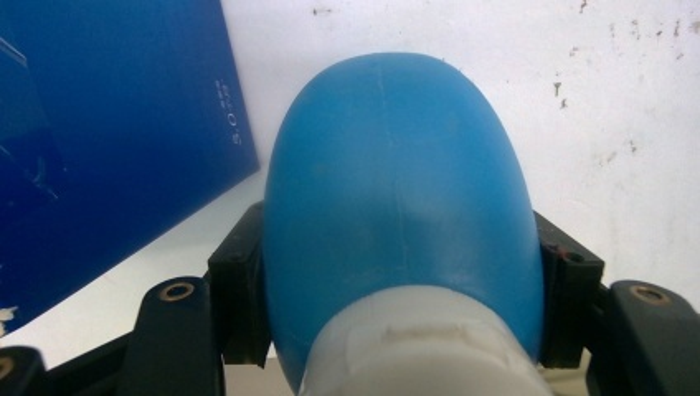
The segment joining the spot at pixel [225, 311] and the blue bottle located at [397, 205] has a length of 1.7in.
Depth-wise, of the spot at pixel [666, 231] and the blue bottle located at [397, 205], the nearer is the blue bottle located at [397, 205].
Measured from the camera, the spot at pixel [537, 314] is 3.1in away.
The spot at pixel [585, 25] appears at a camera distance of 7.8in.
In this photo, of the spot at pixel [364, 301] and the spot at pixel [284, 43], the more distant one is the spot at pixel [284, 43].
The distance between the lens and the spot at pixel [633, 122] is 8.4in.
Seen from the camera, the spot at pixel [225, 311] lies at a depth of 3.1in.
